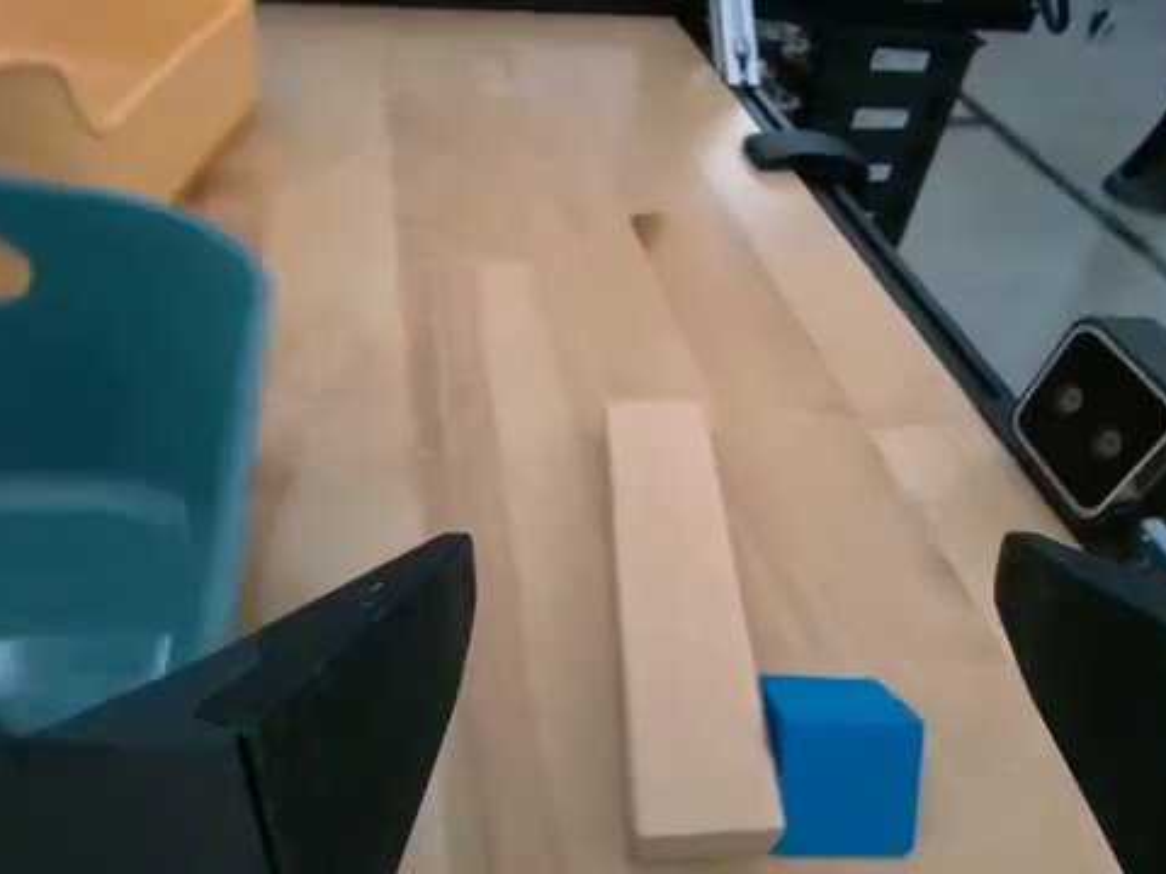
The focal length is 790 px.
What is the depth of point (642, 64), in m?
0.451
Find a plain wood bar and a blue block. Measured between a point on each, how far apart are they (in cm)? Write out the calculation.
Plain wood bar: pixel (681, 625), depth ~ 18.0 cm
Blue block: pixel (839, 765), depth ~ 16.0 cm
Difference across the image ~ 4.0 cm
Depth difference = 18.0 - 16.0 = 2.0 cm
Total distance = sqrt(difference across the image**2 + depth difference**2) = sqrt(4.0**2 + 2.0**2) = 4.5 cm
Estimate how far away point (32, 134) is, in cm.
20.4
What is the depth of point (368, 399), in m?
0.237
